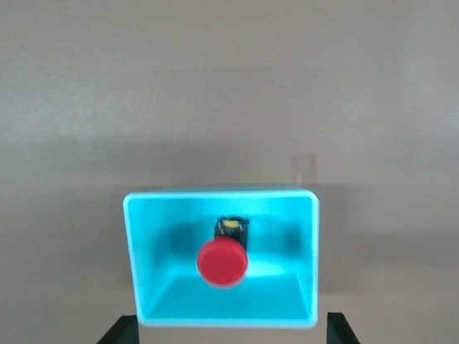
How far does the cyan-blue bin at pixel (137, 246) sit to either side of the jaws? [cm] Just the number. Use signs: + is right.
-8.1
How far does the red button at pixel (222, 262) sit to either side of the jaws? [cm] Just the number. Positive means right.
-1.4
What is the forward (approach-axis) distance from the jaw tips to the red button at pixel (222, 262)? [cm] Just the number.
7.2
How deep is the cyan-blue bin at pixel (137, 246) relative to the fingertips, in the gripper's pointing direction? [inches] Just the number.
3.4
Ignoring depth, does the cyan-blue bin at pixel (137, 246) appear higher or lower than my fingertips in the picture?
higher
